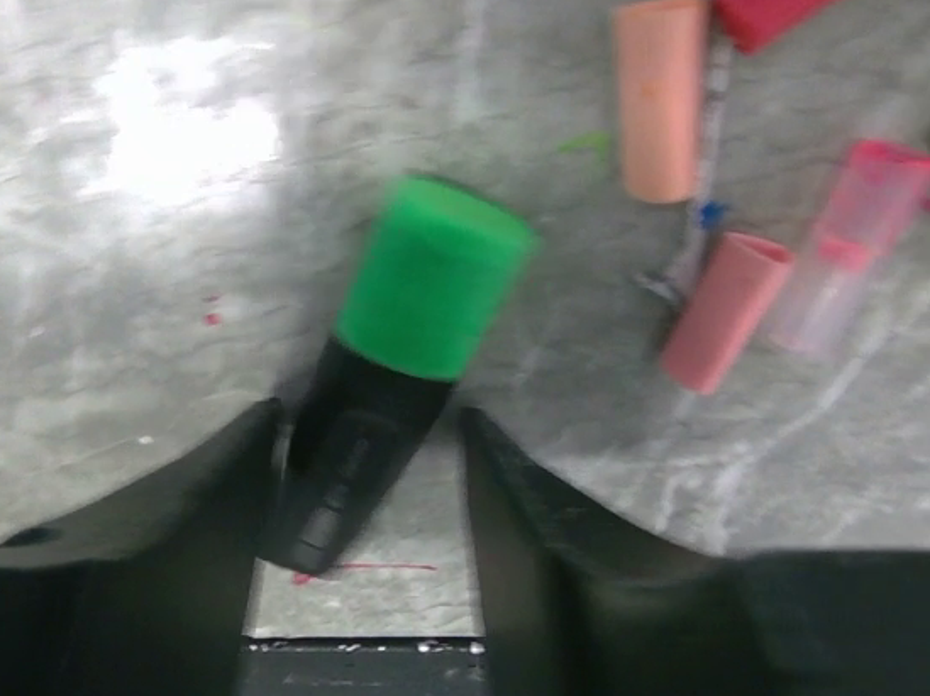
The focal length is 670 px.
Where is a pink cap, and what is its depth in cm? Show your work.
Location: (746, 273)
Endpoints: (685, 387), (764, 238)
Size in the image = sqrt((764 - 685)^2 + (387 - 238)^2) = 169 px
Real size: about 3.1 cm
Distance = focal length * real size / size in the image = 670 * 3.1 / 169 = 12.3 cm
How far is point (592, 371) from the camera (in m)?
0.142
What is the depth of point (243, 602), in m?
0.124
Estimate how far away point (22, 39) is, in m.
0.113
